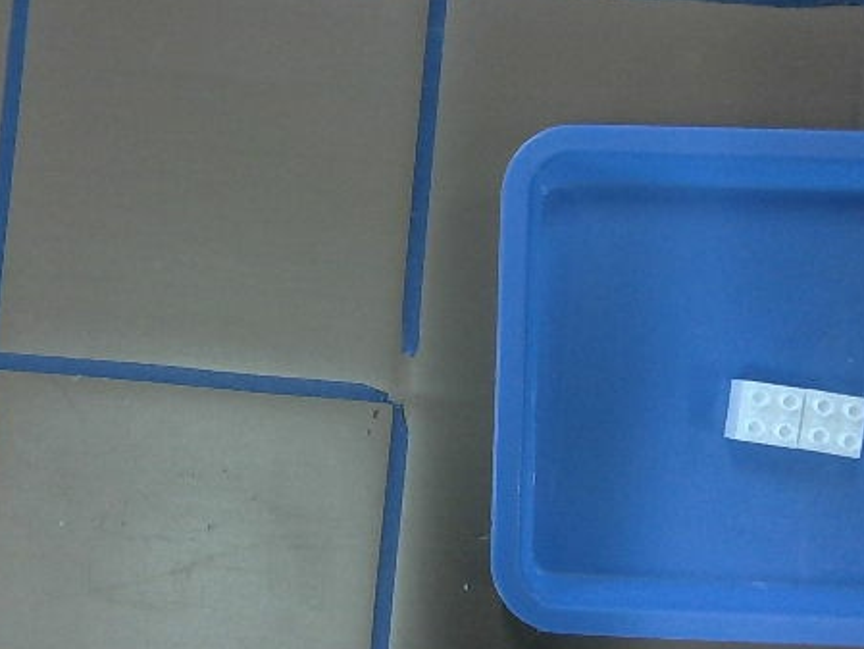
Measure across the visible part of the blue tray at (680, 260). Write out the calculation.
True size ≈ 26.2 cm
Opposite edges: (744, 638), (757, 132)
Apparent size = √((757 - 744)² + (638 - 132)²) = 506 px
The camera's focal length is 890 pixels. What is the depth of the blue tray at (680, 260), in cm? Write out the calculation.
Distance from the camera = focal length · true size / apparent size = 890 · 26.2 / 506 = 46.1 cm
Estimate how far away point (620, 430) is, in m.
0.495
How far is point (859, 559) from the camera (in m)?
0.487
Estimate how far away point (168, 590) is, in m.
0.503
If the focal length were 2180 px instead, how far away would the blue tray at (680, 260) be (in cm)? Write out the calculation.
Distance from the camera = focal length · true size / apparent size = 2180 · 26.2 / 506 = 112.9 cm
